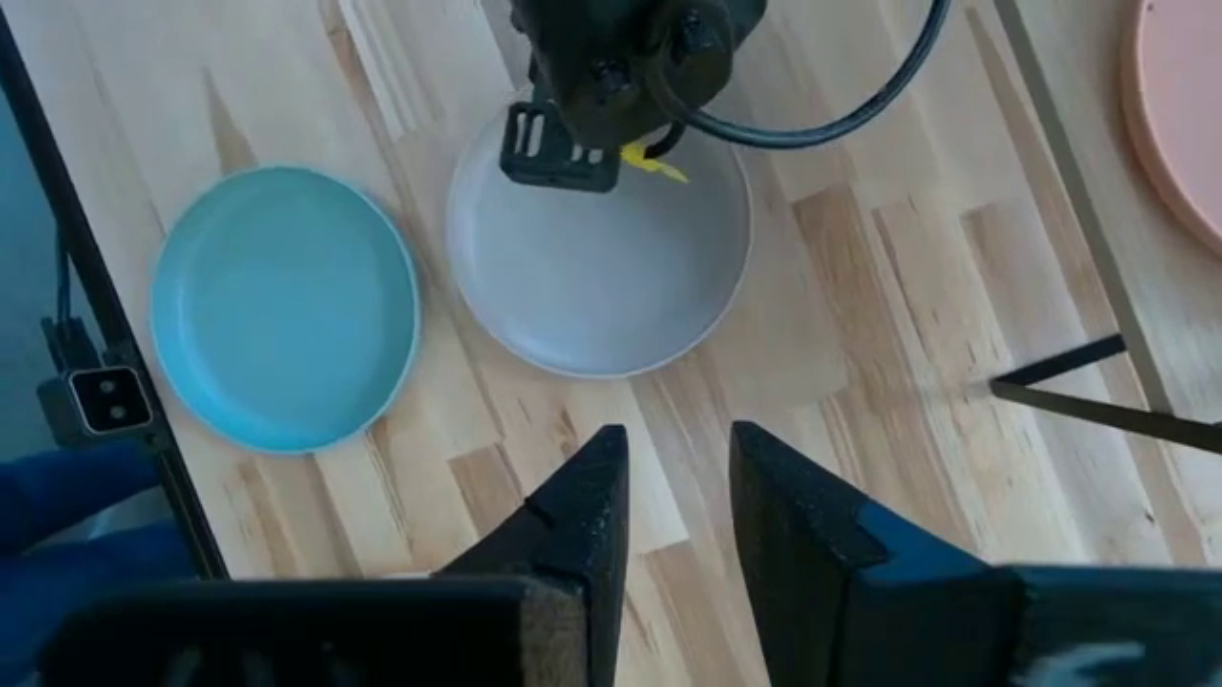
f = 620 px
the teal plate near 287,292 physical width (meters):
0.187
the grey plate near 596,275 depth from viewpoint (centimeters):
39.6
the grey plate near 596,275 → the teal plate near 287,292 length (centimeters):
21.1
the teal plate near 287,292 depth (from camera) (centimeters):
41.6
